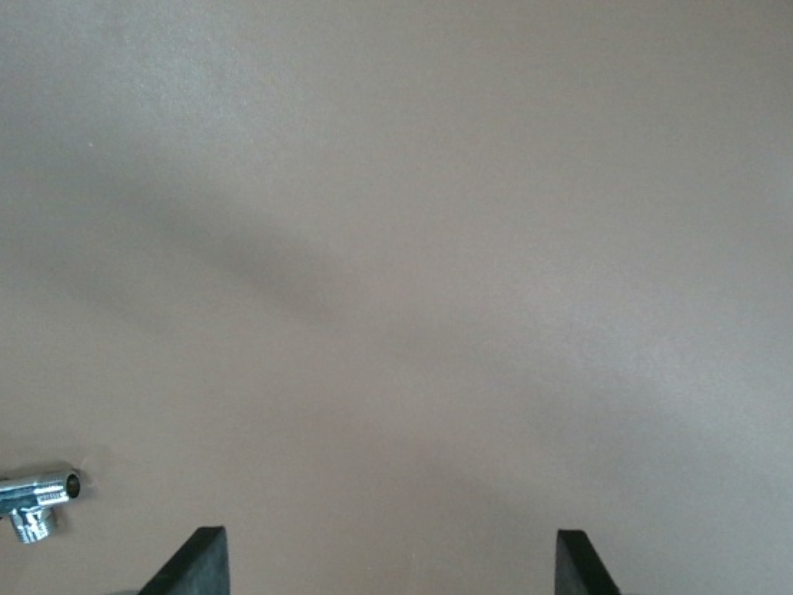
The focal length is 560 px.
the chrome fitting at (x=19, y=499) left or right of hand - left
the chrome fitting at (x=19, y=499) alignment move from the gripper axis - 22 centimetres to the left / 4 centimetres down
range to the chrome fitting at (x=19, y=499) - 31 centimetres
